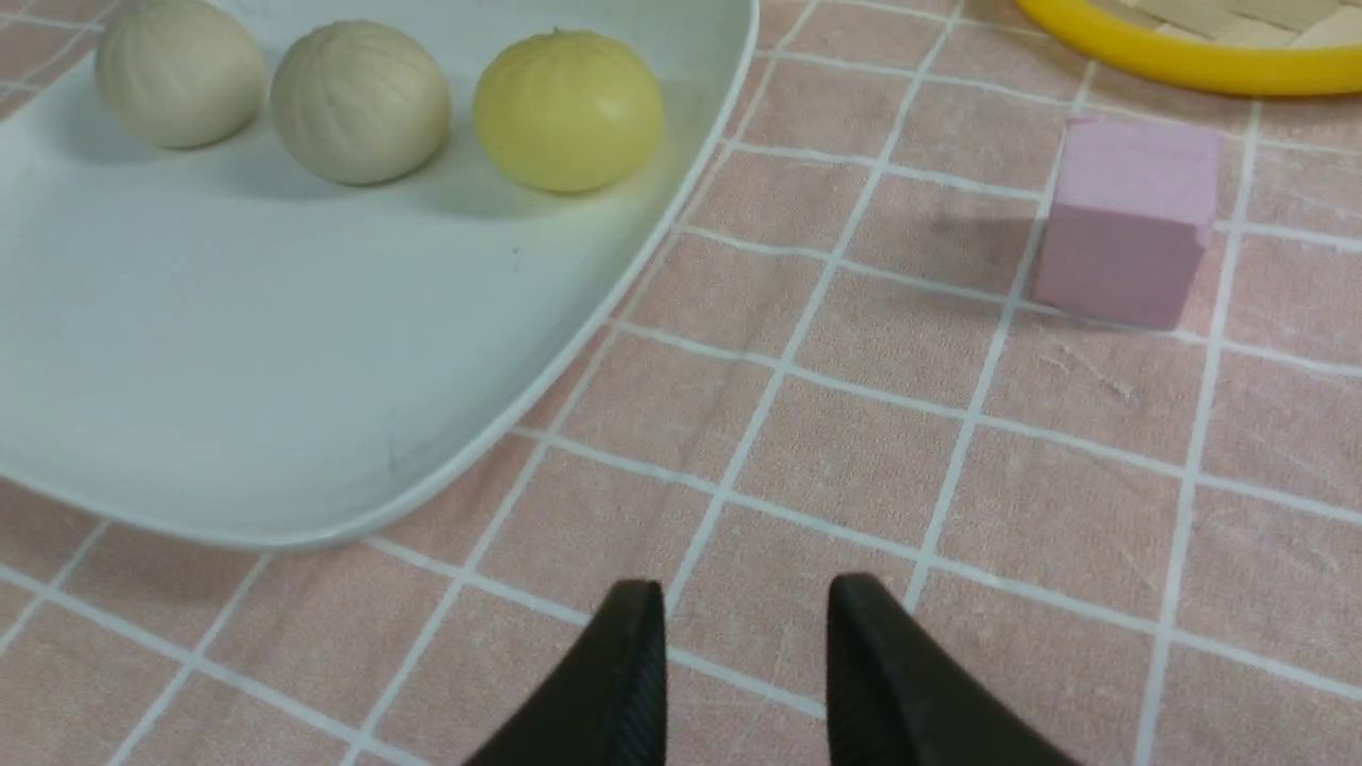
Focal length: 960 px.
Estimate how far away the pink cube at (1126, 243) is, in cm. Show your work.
Actual size ≈ 4.8 cm
Endpoints: (1111, 320), (1150, 123)
Apparent size = √((1150 − 1111)² + (320 − 123)²) = 201 px
Depth = focal length × actual size ÷ apparent size = 960 × 4.8 ÷ 201 = 22.9 cm
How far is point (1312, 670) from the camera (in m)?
0.19
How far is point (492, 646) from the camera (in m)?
0.21
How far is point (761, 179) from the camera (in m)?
0.29
